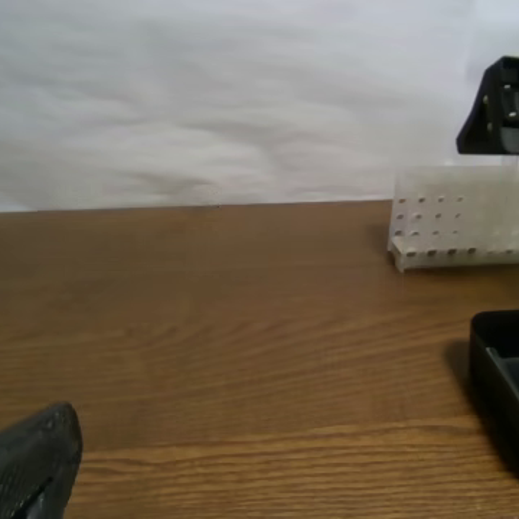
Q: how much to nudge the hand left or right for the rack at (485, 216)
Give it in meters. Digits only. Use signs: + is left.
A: -0.172
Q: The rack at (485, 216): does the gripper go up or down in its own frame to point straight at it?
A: down
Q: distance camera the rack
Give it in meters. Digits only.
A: 0.477
